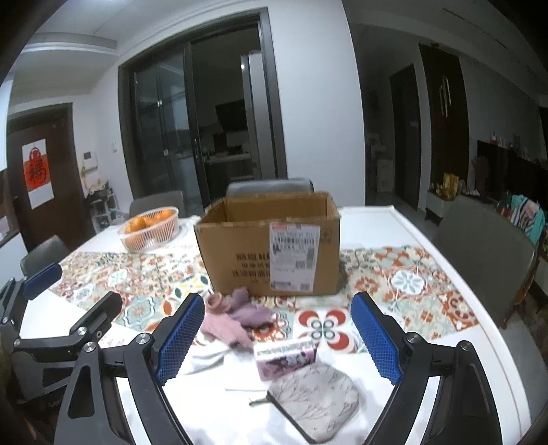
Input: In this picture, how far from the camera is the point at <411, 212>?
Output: 247.7 cm.
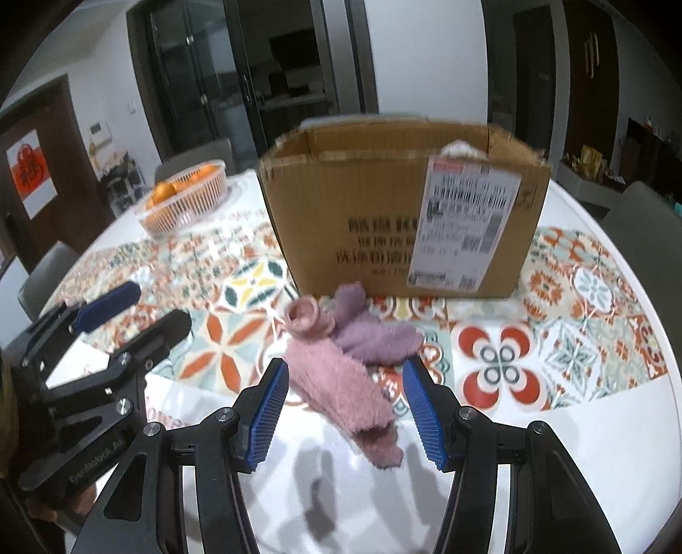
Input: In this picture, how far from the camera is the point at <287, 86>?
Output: 271.5 cm.
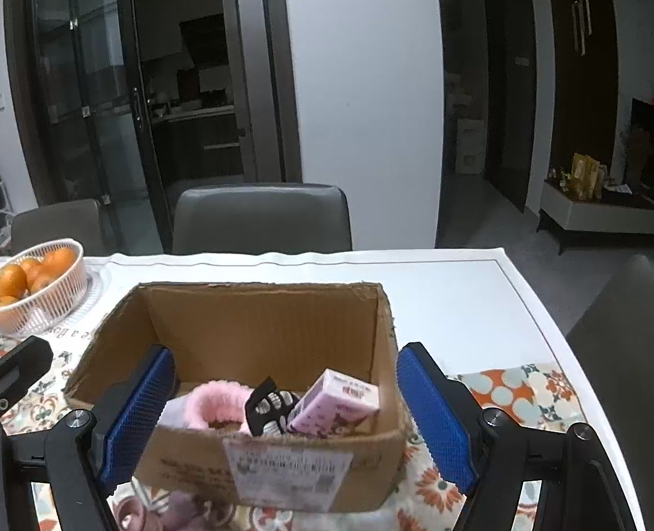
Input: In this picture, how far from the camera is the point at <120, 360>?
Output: 25.5 cm.
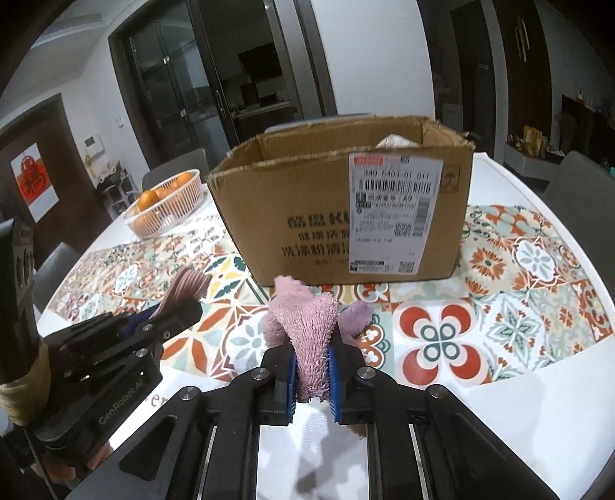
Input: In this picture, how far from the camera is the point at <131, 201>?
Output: 161.7 cm.
